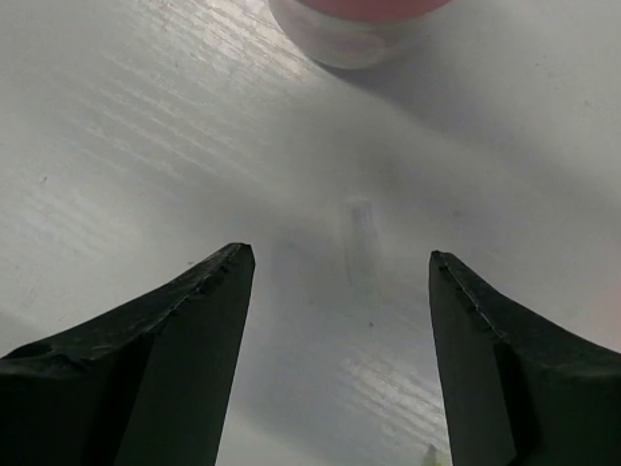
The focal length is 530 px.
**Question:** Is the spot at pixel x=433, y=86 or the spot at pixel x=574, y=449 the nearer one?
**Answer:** spot at pixel x=574, y=449

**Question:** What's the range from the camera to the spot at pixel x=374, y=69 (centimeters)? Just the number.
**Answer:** 16.3

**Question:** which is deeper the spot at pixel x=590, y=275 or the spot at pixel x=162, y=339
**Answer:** spot at pixel x=590, y=275

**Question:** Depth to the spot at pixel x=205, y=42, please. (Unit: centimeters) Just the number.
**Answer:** 16.3

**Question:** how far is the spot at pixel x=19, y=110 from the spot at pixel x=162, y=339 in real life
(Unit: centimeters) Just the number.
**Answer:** 11.9

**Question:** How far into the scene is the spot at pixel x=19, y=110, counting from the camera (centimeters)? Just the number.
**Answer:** 17.1

